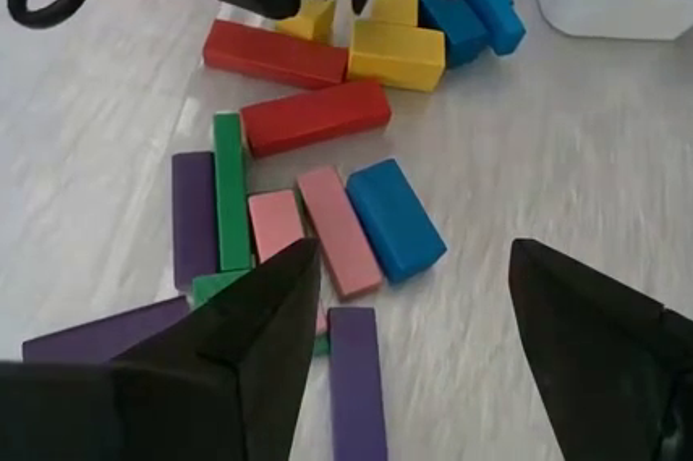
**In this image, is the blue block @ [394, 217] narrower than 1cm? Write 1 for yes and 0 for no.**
0

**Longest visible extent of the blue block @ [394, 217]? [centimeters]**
Roughly 6.4cm.

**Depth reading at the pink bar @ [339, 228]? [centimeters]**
Roughly 28.9cm.

